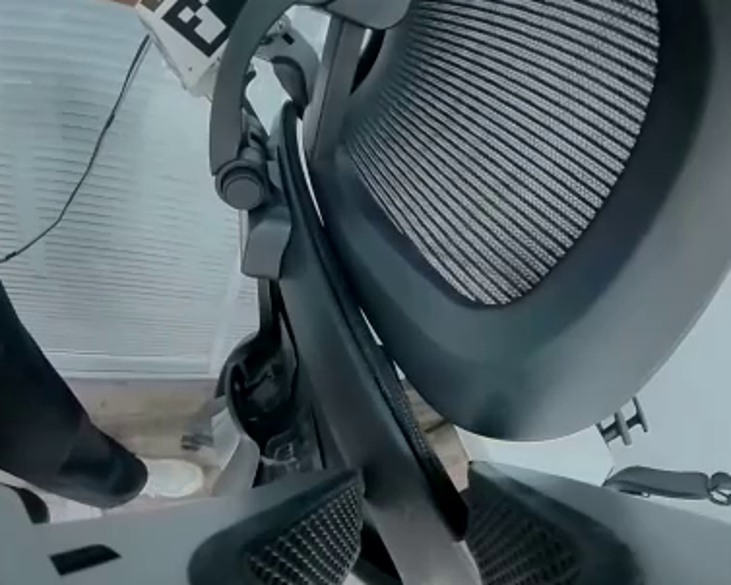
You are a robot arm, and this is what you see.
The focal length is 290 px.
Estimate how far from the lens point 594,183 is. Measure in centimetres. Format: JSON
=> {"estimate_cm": 7.3}
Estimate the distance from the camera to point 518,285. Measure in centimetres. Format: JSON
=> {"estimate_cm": 9.0}
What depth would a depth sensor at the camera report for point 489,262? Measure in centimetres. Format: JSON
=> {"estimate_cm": 9.6}
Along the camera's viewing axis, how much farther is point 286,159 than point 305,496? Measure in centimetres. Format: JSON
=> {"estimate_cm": 6.7}
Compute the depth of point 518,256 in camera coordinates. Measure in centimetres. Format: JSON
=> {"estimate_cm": 9.0}
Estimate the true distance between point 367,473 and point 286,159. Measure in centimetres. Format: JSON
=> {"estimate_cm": 15.1}
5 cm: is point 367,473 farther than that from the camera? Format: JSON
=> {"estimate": true}
